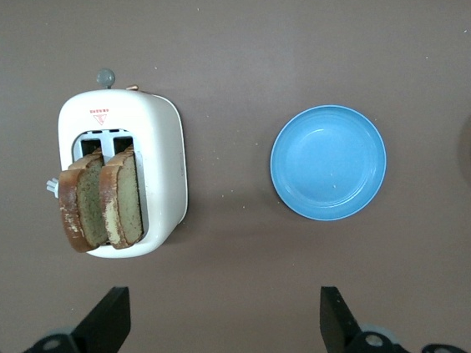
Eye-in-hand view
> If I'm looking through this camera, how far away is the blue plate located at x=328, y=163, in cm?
56.5 centimetres
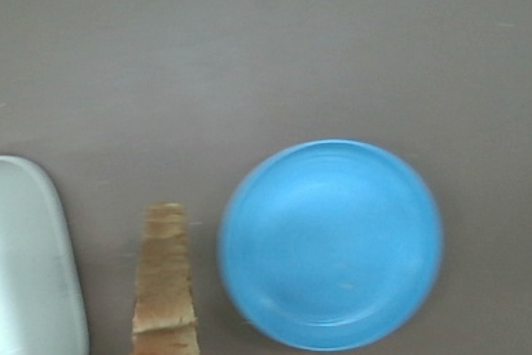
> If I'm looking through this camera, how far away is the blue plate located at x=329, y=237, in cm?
50.3 centimetres
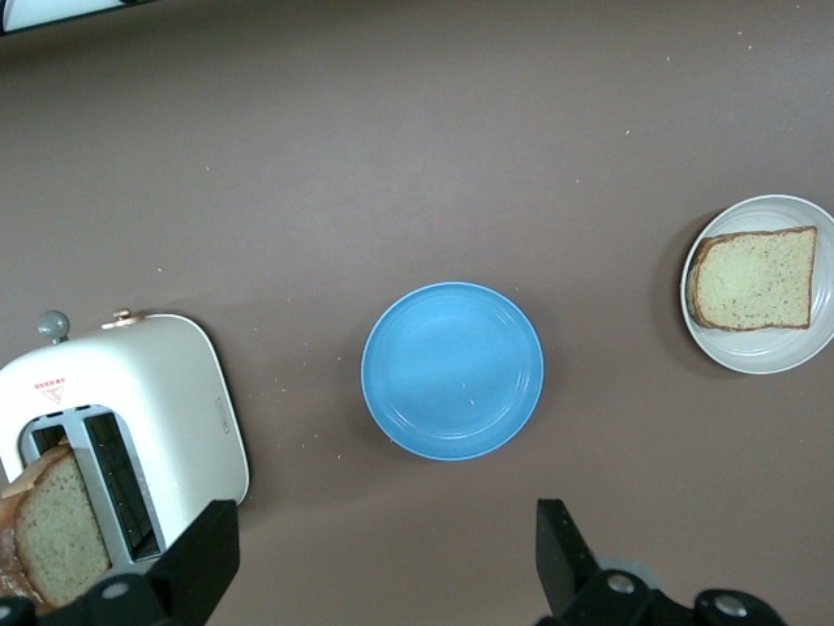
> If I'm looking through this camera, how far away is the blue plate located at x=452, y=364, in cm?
56.3 centimetres
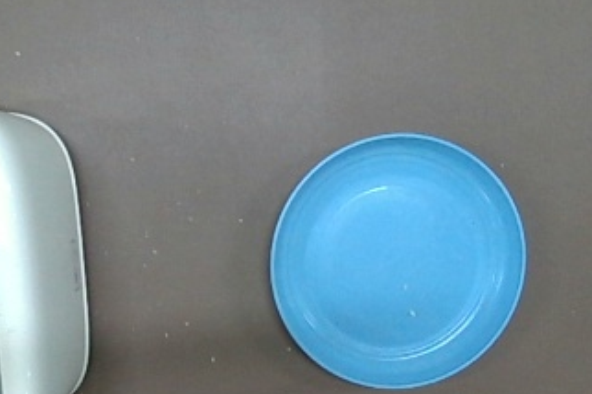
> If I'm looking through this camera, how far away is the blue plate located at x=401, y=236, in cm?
56.2 centimetres
